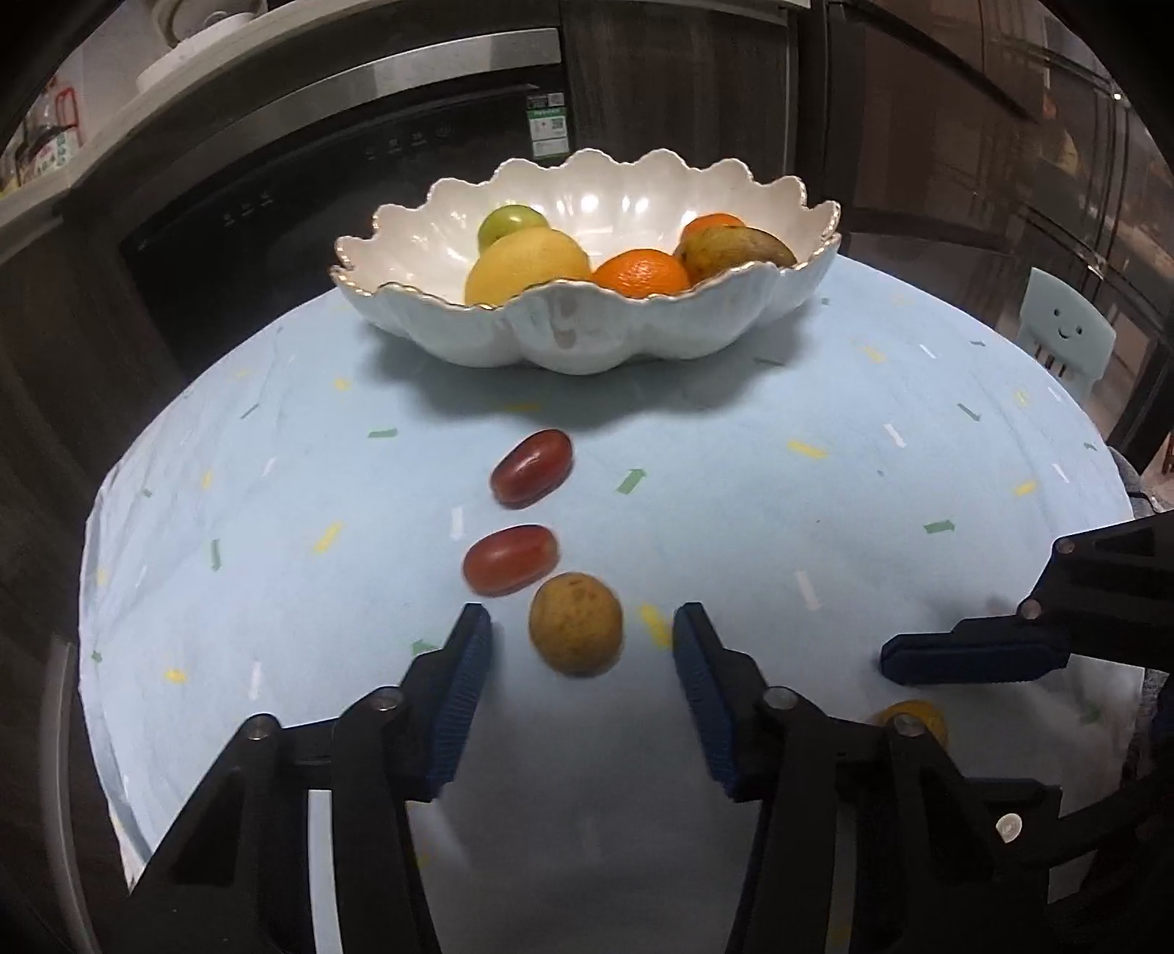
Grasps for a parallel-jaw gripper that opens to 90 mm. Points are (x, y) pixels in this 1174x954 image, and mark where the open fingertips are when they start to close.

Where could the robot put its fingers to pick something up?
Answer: [[503, 448], [571, 499]]

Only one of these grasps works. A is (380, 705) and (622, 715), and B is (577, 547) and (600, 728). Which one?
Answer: B

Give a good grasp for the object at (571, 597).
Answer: [[497, 648], [658, 613]]

